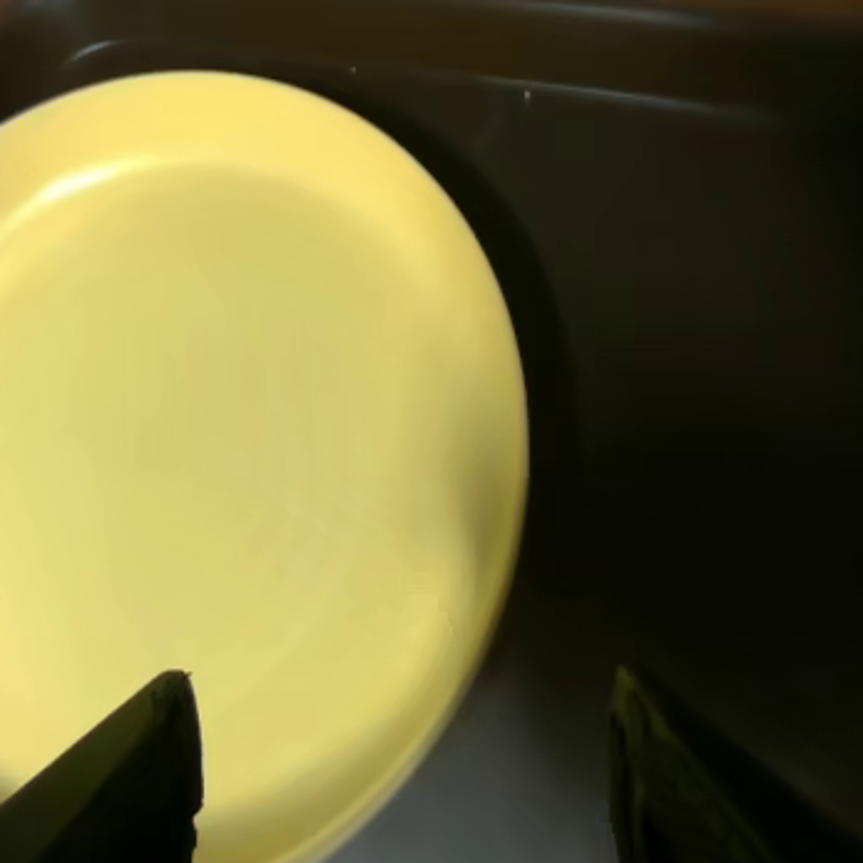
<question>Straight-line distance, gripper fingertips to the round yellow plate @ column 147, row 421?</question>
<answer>about 119 millimeters</answer>
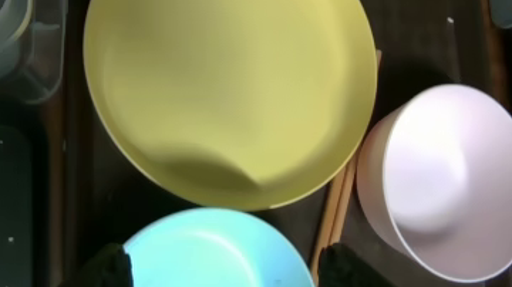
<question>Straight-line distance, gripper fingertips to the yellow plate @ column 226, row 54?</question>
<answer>about 208 millimeters</answer>
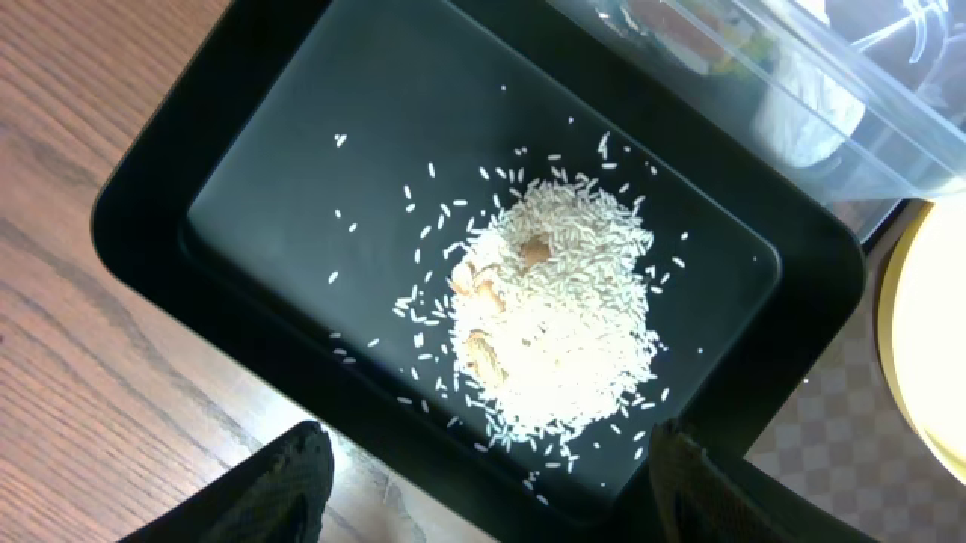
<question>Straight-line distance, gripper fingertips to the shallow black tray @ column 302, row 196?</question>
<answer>about 170 millimeters</answer>
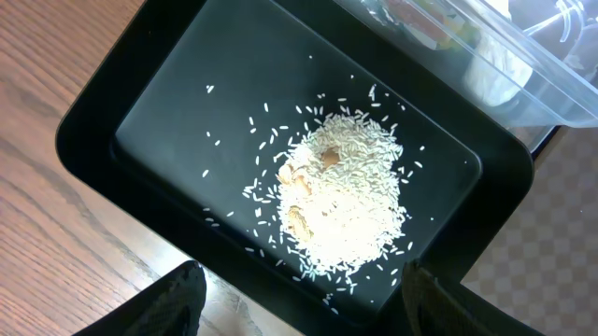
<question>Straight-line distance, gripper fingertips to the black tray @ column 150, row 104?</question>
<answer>about 190 millimeters</answer>
